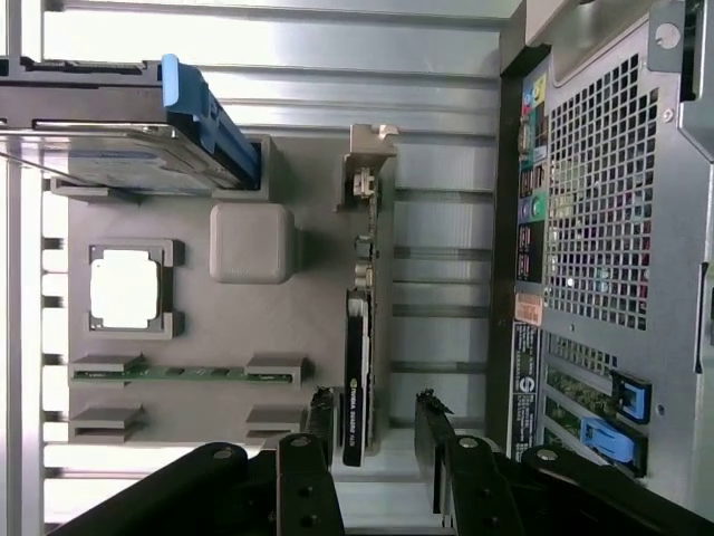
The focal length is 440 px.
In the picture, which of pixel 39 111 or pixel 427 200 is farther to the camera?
pixel 427 200

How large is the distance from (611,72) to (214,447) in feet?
0.701

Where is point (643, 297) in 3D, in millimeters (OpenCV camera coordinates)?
(110, 9, 167)

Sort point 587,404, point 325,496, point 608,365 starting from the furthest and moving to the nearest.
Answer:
point 587,404 > point 608,365 > point 325,496

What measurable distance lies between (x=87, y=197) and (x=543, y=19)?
276mm

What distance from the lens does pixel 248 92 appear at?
0.300 m

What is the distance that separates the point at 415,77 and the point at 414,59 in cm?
1.2

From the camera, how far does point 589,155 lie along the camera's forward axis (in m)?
0.211

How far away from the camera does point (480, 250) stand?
1.005 feet

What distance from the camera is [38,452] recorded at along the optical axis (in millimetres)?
303

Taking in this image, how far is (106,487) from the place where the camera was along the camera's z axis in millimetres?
306

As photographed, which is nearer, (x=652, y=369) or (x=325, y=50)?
(x=652, y=369)

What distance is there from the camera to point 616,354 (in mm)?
183

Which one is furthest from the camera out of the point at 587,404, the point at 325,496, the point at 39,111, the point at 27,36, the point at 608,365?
the point at 27,36

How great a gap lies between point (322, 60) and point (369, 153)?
159 millimetres

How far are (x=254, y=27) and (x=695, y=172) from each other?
0.898 ft

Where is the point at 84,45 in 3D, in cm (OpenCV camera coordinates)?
(-18.5, -15.5, 29.6)

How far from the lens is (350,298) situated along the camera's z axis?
23.0 cm

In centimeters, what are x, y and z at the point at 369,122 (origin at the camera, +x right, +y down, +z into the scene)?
(0.9, -10.4, 30.2)

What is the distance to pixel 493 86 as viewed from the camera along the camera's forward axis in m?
0.303

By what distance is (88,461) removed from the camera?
1.002 feet

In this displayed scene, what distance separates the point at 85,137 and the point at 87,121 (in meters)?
0.013
